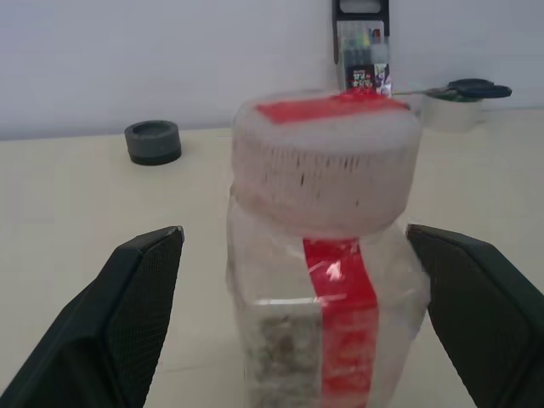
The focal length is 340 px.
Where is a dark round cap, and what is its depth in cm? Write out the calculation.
Position in the image: (154, 144)
Opposite edges: (127, 146), (179, 138)
Size in the image = √((179 − 127)² + (146 − 138)²) = 53 px
Physical size ≈ 6.0 cm
Depth = focal length × physical size ÷ size in the image = 340 × 6.0 ÷ 53 = 38.5 cm
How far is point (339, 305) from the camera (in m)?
0.072
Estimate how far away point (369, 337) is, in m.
0.078
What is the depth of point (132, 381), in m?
0.065
